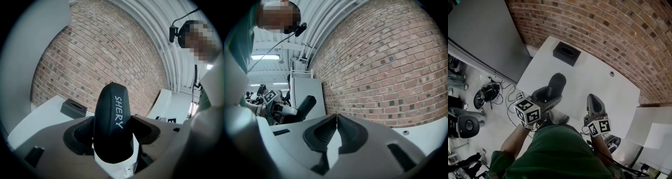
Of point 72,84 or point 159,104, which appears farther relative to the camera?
point 159,104

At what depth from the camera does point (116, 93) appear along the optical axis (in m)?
0.111

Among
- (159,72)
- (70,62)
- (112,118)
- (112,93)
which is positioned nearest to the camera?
(112,118)

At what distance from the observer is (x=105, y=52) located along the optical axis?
51.2cm

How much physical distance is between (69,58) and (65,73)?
0.152 m

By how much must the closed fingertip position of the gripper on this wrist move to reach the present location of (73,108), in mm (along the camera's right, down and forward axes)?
(-303, 91, 232)

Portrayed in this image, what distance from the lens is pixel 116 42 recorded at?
519mm

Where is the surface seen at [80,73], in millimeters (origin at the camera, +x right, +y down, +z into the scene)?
(-325, -163, 476)

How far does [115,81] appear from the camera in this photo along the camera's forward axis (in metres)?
0.638

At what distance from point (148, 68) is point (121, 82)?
2.096 feet

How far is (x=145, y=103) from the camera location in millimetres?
999

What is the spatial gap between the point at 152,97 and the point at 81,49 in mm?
1572

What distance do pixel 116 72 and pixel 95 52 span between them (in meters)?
0.329

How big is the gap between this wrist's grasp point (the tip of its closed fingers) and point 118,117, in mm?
20

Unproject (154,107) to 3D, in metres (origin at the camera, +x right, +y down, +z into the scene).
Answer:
(1.024, 0.450, 1.050)

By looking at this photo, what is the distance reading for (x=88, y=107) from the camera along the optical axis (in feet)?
1.925

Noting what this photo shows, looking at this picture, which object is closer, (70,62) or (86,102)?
(70,62)

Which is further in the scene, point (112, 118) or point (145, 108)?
point (145, 108)

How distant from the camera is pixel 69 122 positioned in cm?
5.9

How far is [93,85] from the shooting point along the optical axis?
55.7 centimetres

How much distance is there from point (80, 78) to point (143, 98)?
106.9 centimetres

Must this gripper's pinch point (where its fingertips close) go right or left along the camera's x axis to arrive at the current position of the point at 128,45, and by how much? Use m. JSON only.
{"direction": "right", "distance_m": 0.217}

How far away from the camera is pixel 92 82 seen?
54.1 cm

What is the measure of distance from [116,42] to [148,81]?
0.826 metres

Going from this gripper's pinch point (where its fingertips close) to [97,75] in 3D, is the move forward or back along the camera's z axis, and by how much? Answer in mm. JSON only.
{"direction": "forward", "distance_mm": 433}

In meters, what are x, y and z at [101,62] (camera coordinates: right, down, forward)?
(-0.122, -0.290, 0.525)

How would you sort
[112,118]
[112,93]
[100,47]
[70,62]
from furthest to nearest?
[100,47] → [70,62] → [112,93] → [112,118]
